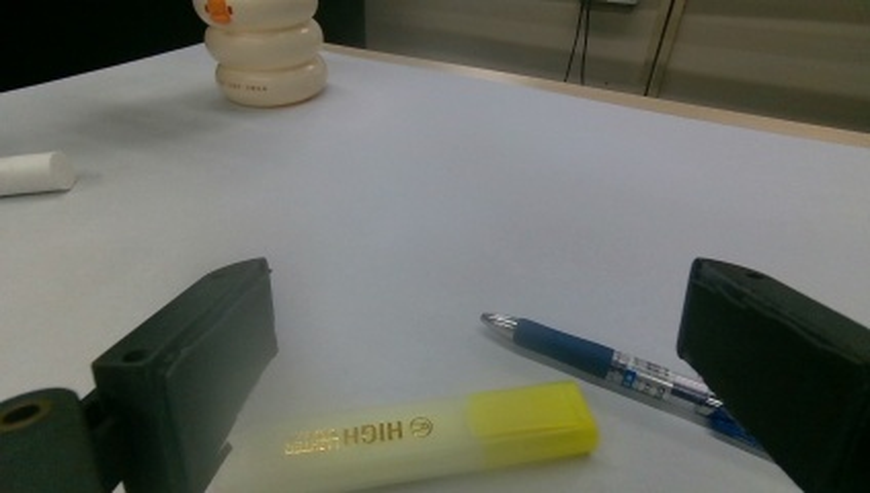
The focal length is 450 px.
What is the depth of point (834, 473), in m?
0.062
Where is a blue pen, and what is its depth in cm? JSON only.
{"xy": [612, 364], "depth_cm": 16.8}
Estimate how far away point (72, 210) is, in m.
0.272
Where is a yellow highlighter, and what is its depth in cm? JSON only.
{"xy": [497, 428], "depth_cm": 14.3}
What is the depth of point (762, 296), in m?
0.074
